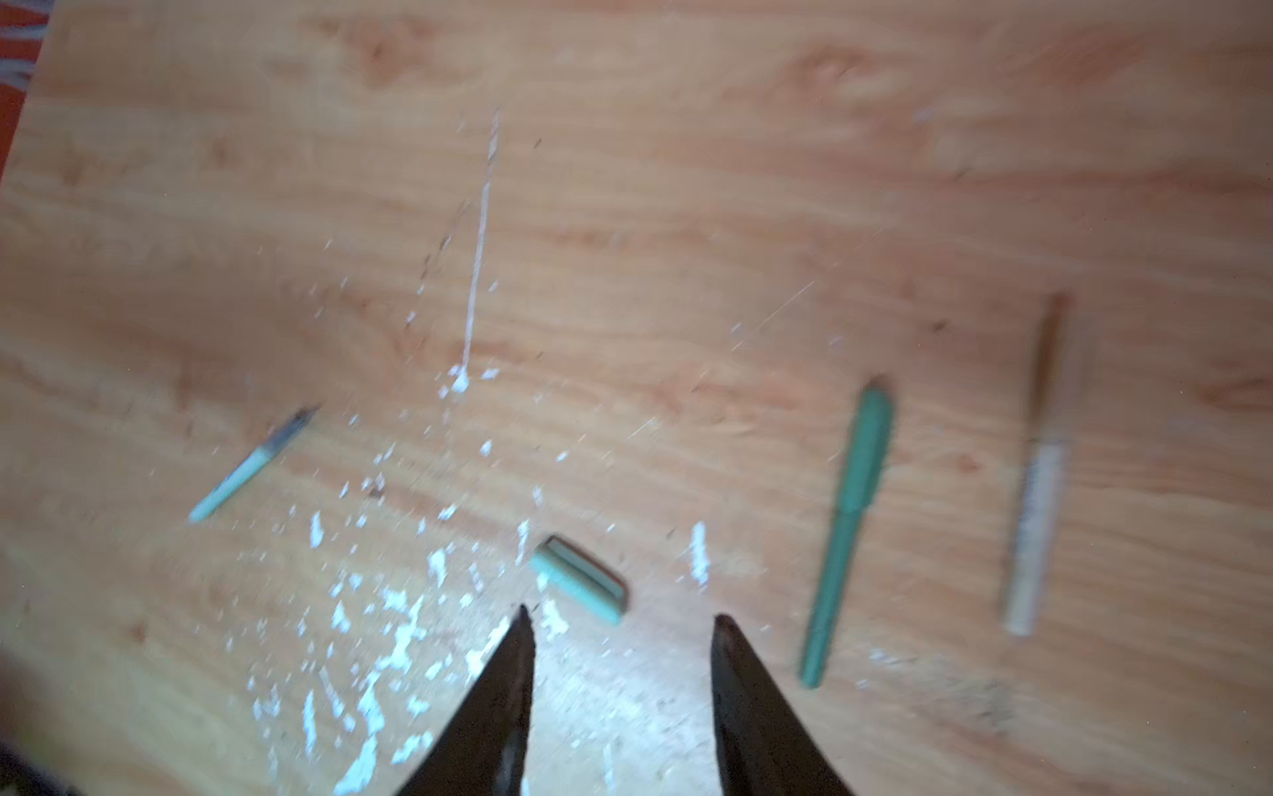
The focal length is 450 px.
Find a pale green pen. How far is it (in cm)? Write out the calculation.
Pixel: (280, 438)
Endpoints: (192, 522), (313, 406)
Size in pixels = √((313 − 192)² + (522 − 406)²) = 168 px
Actual size ≈ 12.1 cm
Depth = focal length × actual size / size in pixels = 450 × 12.1 / 168 = 32.4 cm
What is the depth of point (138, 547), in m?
0.340
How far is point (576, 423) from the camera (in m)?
0.262
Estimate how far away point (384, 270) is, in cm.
30.9
